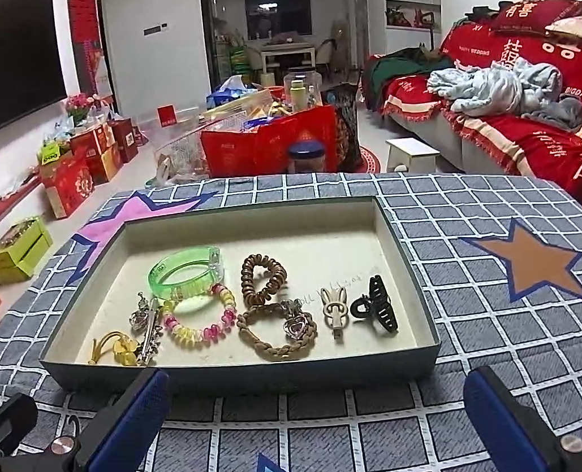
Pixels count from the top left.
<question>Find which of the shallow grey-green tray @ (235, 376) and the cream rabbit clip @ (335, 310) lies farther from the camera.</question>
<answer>the cream rabbit clip</answer>
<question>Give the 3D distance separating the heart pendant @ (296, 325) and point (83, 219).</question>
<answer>207.0 centimeters</answer>
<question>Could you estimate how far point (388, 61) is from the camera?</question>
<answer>254.8 centimeters</answer>
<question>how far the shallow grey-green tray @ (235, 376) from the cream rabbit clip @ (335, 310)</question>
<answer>10.0 centimeters</answer>
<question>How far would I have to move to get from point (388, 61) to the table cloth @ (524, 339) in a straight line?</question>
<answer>285.8 centimeters</answer>
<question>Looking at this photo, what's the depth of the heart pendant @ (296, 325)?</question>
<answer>25.3 centimeters</answer>
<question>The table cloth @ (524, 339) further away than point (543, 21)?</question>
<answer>no</answer>
